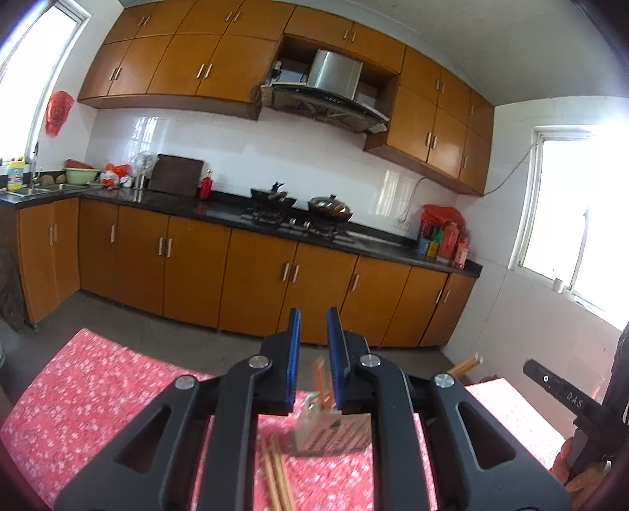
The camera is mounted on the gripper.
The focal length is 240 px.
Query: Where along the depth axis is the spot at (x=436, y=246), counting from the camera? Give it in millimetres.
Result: Approximately 1923 mm.
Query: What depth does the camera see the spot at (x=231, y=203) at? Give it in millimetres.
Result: Approximately 1734 mm.
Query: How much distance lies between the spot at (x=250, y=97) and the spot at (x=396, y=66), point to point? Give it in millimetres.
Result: Approximately 1112 mm.
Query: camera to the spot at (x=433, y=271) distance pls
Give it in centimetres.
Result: Approximately 160.1 cm.
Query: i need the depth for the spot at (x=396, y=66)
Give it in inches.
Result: Approximately 52.0 in.
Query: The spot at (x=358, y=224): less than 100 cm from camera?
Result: No.
